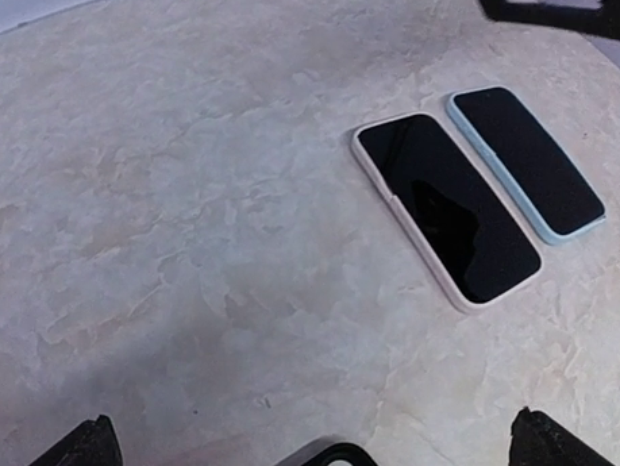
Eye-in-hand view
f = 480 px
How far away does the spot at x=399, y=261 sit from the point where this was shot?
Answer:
Seen from the camera, the spot at x=399, y=261 lies at a depth of 29.0 cm.
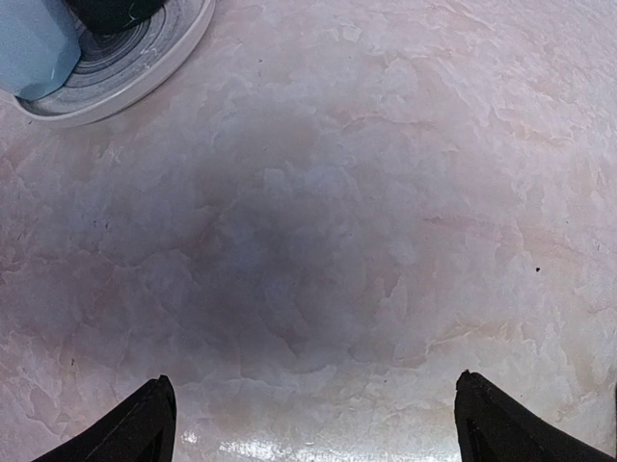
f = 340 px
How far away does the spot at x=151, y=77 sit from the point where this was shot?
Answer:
Seen from the camera, the spot at x=151, y=77 lies at a depth of 18.6 cm.
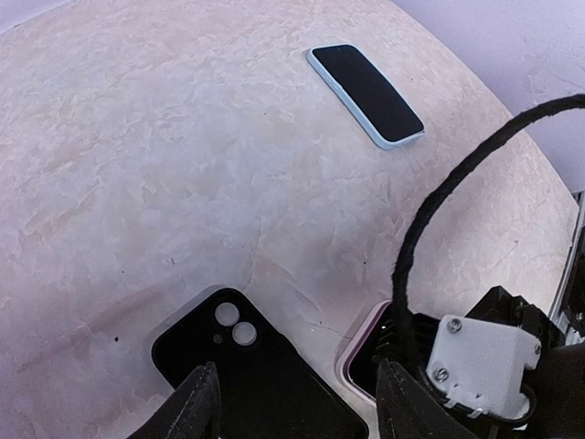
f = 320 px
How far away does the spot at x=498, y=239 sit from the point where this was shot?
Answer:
Seen from the camera, the spot at x=498, y=239 lies at a depth of 31.1 cm.
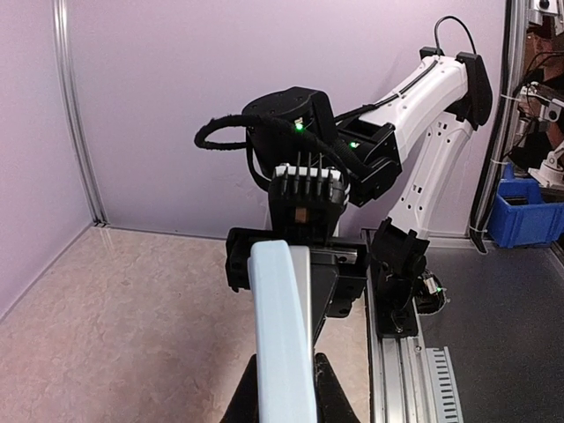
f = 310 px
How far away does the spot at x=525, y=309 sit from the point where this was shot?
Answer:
Seen from the camera, the spot at x=525, y=309 lies at a depth of 45.8 cm.
